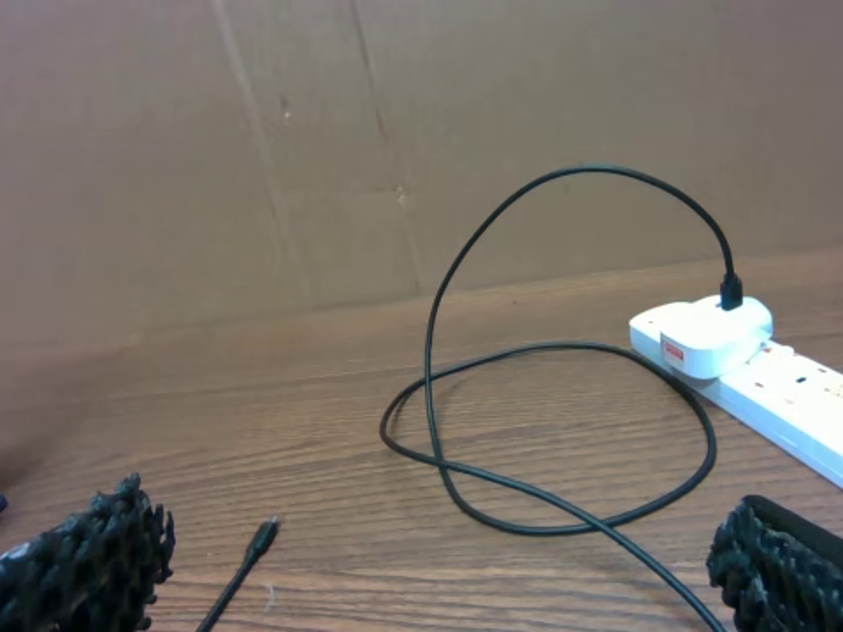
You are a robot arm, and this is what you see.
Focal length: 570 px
the white adapter at (836, 423) forward distance from tips along the approach axis	19 cm
lateral gap from the jaws to the white adapter at (836, 423)	21 cm right
